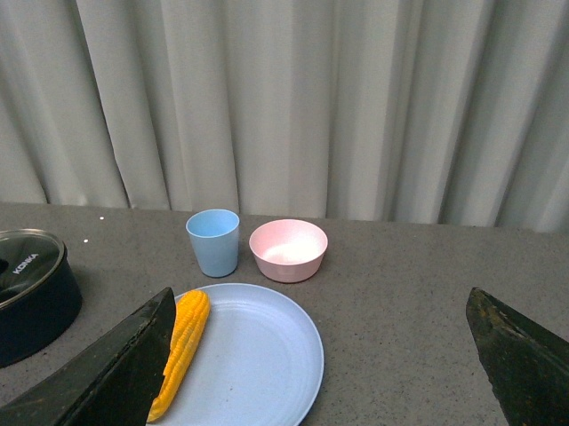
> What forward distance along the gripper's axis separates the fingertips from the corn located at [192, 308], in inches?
9.3 inches
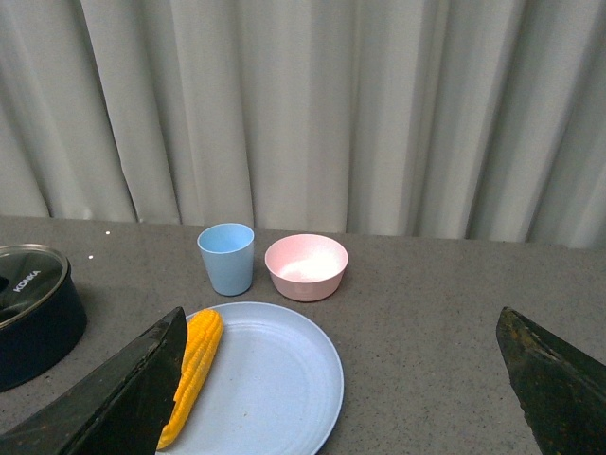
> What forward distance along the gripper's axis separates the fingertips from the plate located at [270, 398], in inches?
7.0 inches
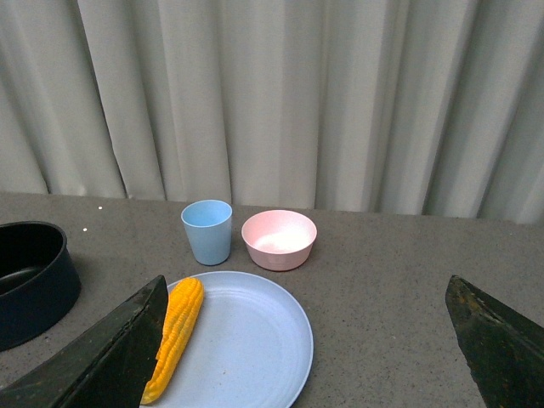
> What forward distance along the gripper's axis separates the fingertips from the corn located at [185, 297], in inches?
9.0 inches
